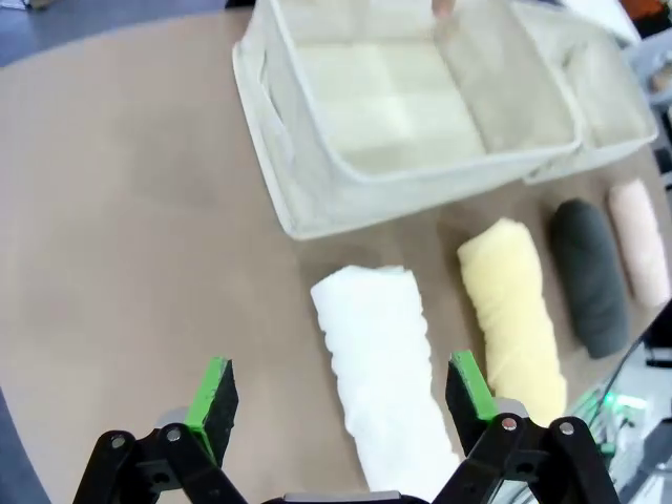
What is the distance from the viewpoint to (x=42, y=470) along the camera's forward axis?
228 millimetres

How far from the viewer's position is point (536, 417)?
0.327 m

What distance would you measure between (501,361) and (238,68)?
1.286 feet

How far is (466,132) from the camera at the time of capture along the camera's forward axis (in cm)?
43.0

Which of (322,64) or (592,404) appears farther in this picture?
(592,404)

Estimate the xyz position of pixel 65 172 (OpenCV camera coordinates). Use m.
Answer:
(-0.243, -0.077, 0.277)

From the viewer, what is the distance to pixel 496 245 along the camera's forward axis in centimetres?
34.1

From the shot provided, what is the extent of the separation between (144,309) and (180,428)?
0.222m

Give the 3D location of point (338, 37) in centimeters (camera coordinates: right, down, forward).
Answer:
(0.4, -24.2, 36.9)

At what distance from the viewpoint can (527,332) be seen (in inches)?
13.07

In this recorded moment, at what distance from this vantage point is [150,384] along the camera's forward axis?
0.280 metres

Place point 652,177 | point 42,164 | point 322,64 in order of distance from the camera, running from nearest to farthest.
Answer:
1. point 42,164
2. point 322,64
3. point 652,177

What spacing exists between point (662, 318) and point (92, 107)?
202.4 cm

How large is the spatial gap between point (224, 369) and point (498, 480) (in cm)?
9.9

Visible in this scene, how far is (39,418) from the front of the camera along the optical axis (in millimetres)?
238

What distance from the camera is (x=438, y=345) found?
373mm

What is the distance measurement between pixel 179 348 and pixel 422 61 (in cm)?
42.4

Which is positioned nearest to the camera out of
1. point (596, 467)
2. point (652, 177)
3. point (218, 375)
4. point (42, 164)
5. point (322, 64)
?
point (596, 467)

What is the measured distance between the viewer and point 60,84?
0.282m

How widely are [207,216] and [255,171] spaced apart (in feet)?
0.202

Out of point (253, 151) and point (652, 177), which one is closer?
point (253, 151)

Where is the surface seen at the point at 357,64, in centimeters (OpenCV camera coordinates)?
(2.5, -21.9, 39.3)

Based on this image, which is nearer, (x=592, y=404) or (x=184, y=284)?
(x=184, y=284)
